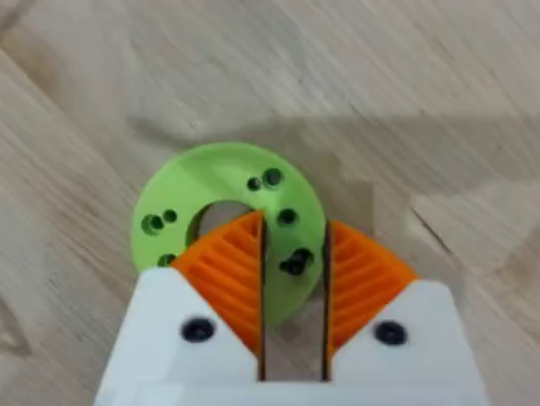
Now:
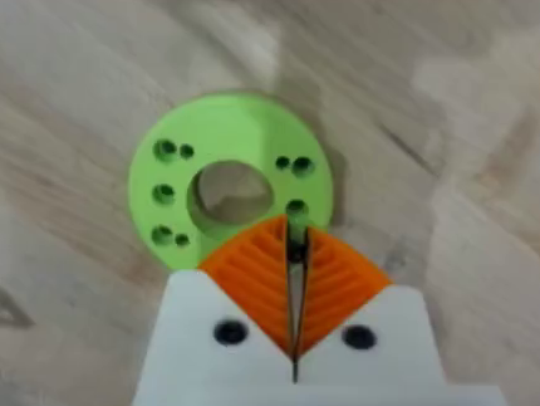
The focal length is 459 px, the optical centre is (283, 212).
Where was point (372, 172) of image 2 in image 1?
[399, 252]
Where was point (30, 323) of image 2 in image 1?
[29, 352]
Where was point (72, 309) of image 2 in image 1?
[77, 344]
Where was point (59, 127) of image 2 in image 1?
[119, 162]
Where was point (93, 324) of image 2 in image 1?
[94, 365]
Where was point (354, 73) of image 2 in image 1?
[394, 158]
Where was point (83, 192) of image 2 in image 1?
[123, 226]
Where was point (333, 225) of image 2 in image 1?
hidden
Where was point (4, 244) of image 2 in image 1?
[31, 264]
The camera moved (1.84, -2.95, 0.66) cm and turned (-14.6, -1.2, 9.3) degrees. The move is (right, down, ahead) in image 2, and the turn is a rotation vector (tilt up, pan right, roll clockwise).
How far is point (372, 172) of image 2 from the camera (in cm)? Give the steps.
In image 1: (399, 252)
Lens distortion: small
Corrected for the turn = (399, 252) rotated by (14.6, 1.2, -9.3) degrees = (407, 114)
Shift in y = 114 - 172 = -58 px
Pixels from centre = 114 - 212 = -98 px
Depth = (focal length * move down - pixels from centre * move ahead) / shift = (459 * (-2.95) - (-98) * 0.66) / (-58) = (-1354.05 - (-64.68)) / (-58) = -1289.37 / (-58) = 22.2 cm
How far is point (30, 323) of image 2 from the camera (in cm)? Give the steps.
In image 1: (29, 352)
Lens distortion: small
Corrected for the turn = (29, 352) rotated by (14.6, 1.2, -9.3) degrees = (69, 266)
Shift in y = 266 - 323 = -57 px
Pixels from centre = 266 - 212 = 54 px
Depth = (focal length * move down - pixels from centre * move ahead) / shift = (459 * (-2.95) - 54 * 0.66) / (-57) = (-1354.05 - 35.64) / (-57) = -1389.69 / (-57) = 24.4 cm
